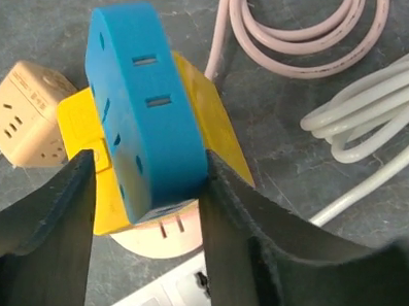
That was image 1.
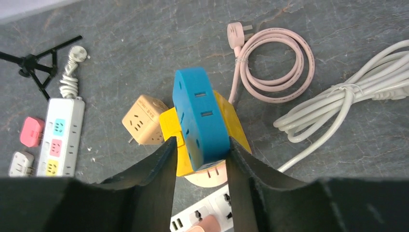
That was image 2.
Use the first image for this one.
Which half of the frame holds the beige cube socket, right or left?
Left
